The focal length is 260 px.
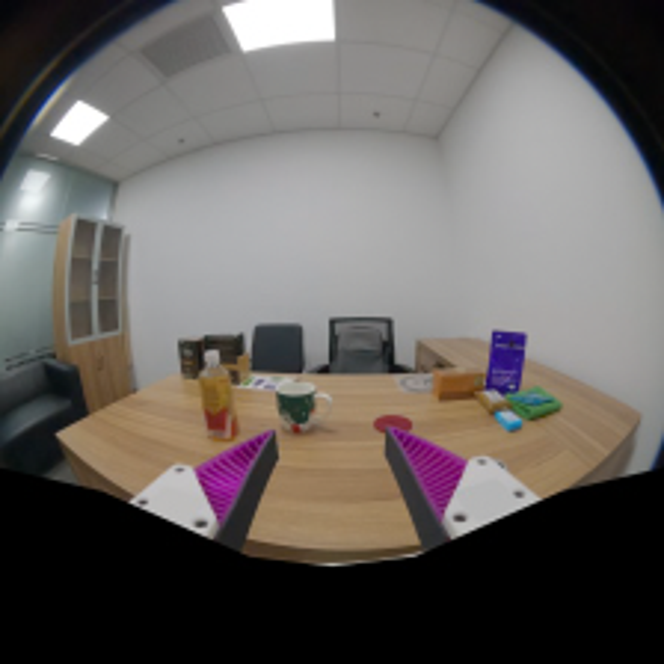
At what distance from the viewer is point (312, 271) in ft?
6.69

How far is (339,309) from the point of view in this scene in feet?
6.80

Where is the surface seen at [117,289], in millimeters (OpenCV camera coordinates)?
(-2118, -406, 1821)

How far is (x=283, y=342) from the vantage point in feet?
6.55

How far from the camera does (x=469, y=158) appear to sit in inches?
56.01

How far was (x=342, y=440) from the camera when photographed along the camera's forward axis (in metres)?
0.53

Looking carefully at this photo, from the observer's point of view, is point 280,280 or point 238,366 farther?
point 280,280

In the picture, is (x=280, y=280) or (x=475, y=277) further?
(x=280, y=280)

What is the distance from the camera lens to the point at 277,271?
6.678 ft

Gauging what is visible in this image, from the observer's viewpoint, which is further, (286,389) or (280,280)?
(280,280)

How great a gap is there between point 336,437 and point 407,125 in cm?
252.5

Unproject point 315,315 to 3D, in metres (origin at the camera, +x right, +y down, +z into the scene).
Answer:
(-0.144, -0.119, 2.077)

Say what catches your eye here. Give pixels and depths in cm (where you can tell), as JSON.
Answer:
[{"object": "green box", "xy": [538, 407], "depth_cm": 50.2}, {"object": "purple box", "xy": [508, 360], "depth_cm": 66.0}, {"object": "wooden cabinet", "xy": [96, 297]}, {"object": "wooden conference table", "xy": [327, 475], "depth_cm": 40.1}]

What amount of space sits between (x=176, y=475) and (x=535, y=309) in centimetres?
148.7

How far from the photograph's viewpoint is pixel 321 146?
1908mm

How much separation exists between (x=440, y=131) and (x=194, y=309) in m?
2.84

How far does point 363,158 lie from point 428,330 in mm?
1631

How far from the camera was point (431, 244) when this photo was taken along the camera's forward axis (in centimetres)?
201.7
